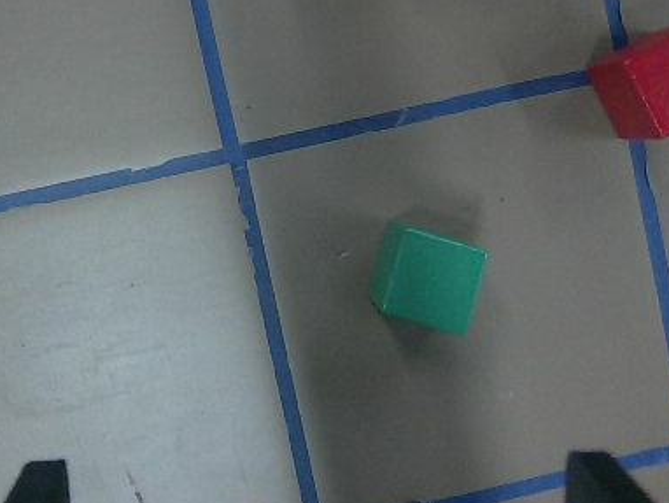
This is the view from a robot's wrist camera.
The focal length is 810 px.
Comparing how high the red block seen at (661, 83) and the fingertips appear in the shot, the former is higher.
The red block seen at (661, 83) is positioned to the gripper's right.
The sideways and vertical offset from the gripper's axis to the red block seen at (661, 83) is 21.0 centimetres to the right and 7.9 centimetres up.
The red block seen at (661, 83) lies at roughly 44.3 centimetres from the camera.
